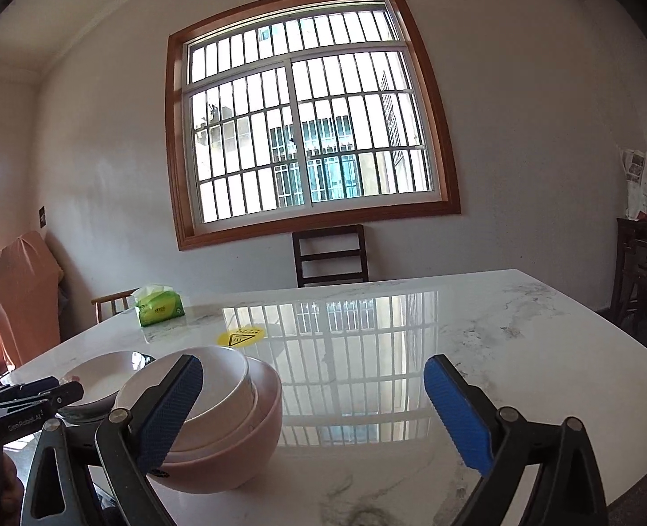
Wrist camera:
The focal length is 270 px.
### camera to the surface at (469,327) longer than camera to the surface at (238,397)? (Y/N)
Y

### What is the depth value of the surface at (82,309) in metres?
1.62 m

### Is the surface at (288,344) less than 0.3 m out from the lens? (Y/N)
N

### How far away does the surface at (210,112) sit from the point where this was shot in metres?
1.47 m

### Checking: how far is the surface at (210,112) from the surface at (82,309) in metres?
1.89 m

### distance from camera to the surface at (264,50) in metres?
1.33 m

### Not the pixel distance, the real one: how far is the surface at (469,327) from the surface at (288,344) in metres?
0.31 m

